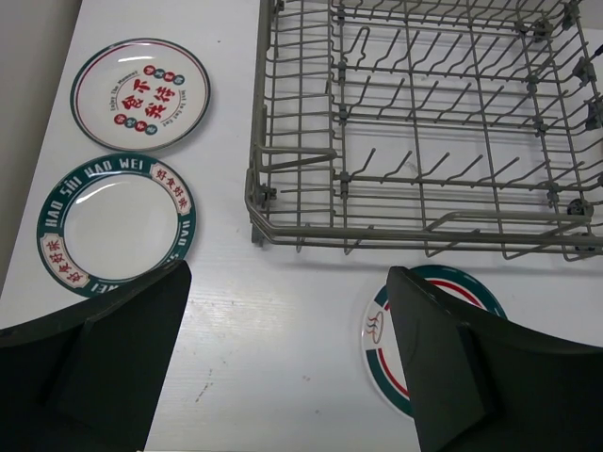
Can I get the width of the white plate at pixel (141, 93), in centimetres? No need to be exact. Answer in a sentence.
The white plate at pixel (141, 93) is roughly 20cm across.
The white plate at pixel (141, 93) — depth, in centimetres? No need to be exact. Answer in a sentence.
The white plate at pixel (141, 93) has a depth from the camera of 55cm.
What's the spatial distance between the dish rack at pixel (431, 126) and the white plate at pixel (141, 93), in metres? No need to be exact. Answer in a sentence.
The estimated distance from the white plate at pixel (141, 93) to the dish rack at pixel (431, 126) is 0.44m.
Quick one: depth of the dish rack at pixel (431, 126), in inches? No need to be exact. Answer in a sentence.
In this image, the depth of the dish rack at pixel (431, 126) is roughly 22in.
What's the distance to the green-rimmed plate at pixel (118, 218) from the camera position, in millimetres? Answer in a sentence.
Seen from the camera, the green-rimmed plate at pixel (118, 218) lies at a depth of 495mm.
